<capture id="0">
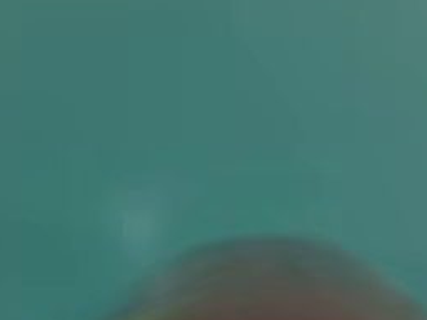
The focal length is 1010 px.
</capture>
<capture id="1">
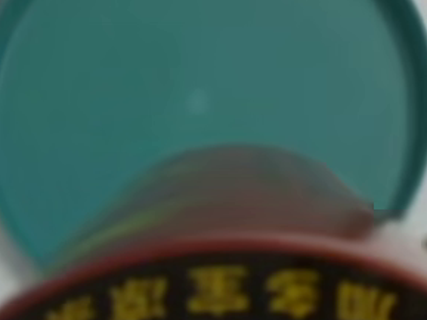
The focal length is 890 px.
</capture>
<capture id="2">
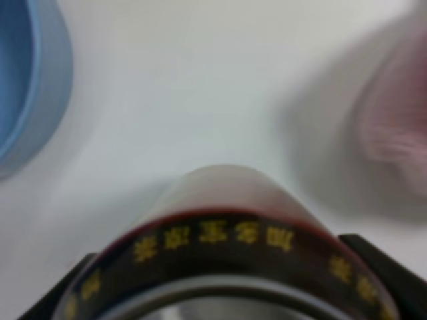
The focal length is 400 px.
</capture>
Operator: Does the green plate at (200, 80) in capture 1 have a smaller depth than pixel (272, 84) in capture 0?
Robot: No
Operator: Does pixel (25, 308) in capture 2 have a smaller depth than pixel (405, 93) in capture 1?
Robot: Yes
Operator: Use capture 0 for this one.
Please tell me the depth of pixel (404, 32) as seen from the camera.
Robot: 18.4 centimeters
